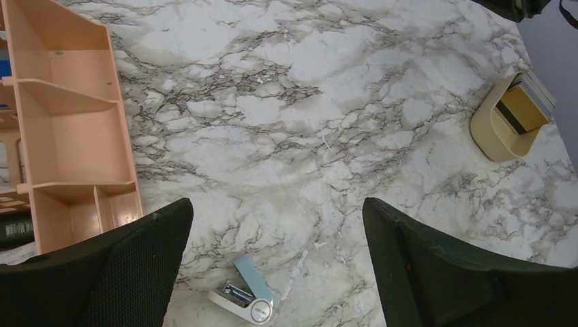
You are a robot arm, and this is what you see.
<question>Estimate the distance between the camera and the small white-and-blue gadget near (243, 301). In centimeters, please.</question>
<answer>~29.6 cm</answer>
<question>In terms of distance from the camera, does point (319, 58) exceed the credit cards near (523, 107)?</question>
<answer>nope</answer>
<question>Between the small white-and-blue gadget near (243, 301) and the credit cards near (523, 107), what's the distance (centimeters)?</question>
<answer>~56.8 cm</answer>
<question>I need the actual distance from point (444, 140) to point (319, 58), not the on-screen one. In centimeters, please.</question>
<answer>~25.0 cm</answer>
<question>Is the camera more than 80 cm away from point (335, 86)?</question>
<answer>nope</answer>
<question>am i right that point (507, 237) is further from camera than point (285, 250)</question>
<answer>yep</answer>
